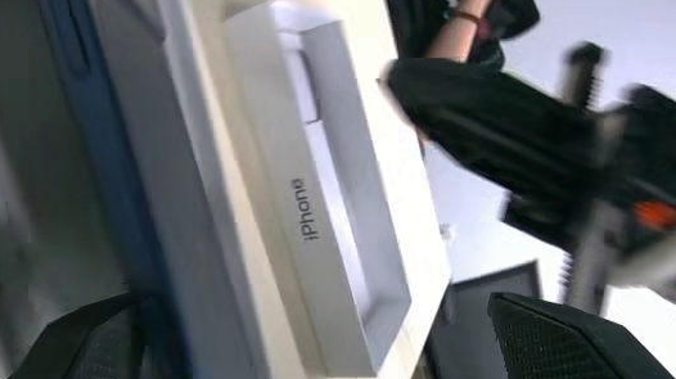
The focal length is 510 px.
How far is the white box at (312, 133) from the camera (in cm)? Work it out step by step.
Actual span ≈ 18.5 cm
Opposite edges: (276, 0), (377, 372)
Span in the image = √((377 - 276)² + (372 - 0)²) = 385 px
Distance from the camera = focal length · actual span / span in the image = 510 · 18.5 / 385 = 24.5 cm
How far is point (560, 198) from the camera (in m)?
0.17
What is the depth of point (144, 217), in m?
0.09
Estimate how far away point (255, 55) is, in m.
0.23
